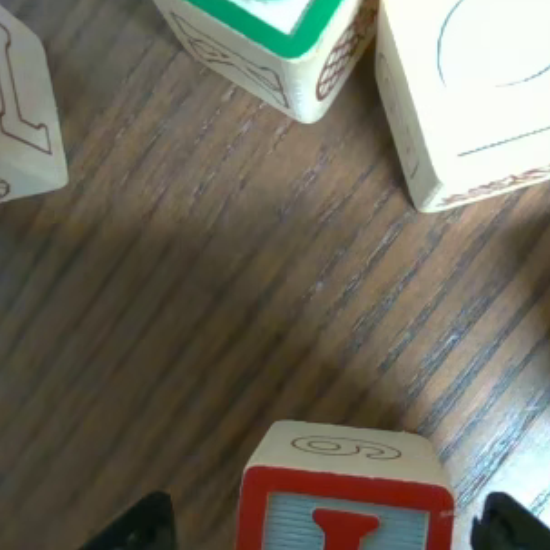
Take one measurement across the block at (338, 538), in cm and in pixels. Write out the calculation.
Physical size ~ 2.9 cm
Edge pixels: (238, 530), (448, 548)
Size in the image = sqrt((448 - 238)**2 + (548 - 530)**2) = 211 px
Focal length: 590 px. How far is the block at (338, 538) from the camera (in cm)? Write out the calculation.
Distance = focal length * physical size / size in the image = 590 * 2.9 / 211 = 8.1 cm
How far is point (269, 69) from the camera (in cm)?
8.9
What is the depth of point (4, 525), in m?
0.116
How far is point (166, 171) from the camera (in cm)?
11.3
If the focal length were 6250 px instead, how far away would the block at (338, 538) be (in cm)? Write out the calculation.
Distance = focal length * physical size / size in the image = 6250 * 2.9 / 211 = 85.9 cm
